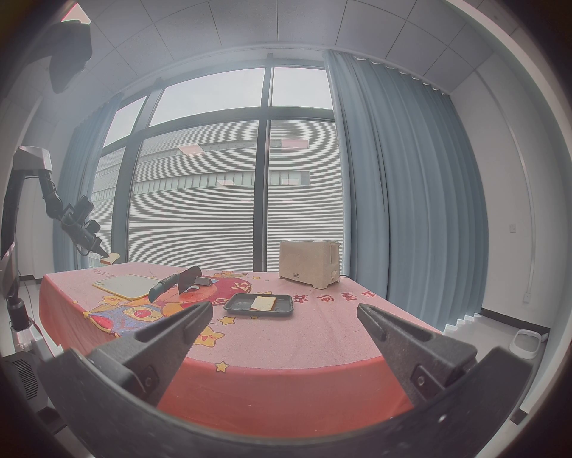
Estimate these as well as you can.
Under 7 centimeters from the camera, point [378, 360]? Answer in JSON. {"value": false}
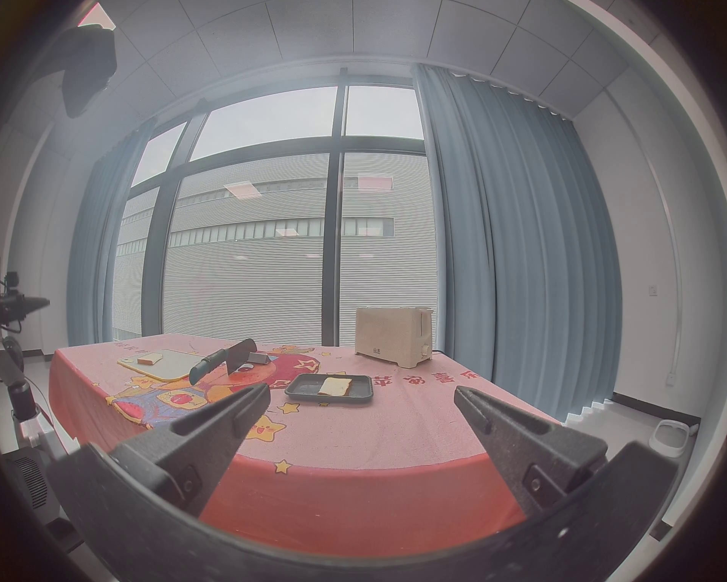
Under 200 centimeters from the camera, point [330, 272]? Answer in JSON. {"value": true}
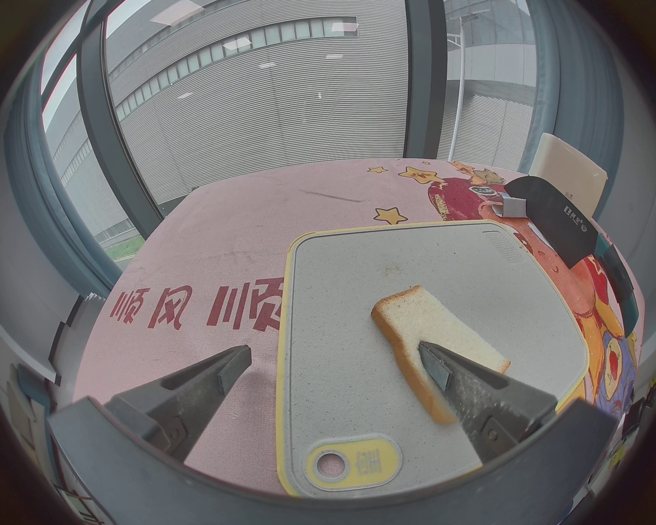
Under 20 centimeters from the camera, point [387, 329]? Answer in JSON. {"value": true}
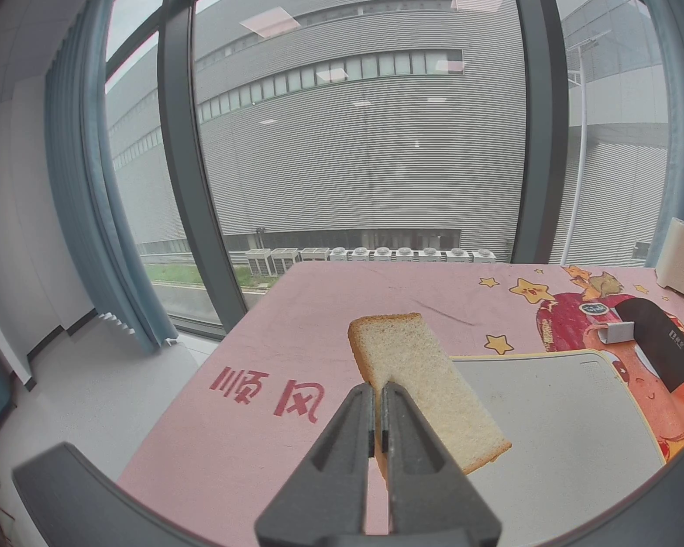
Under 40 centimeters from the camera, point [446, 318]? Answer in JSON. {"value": true}
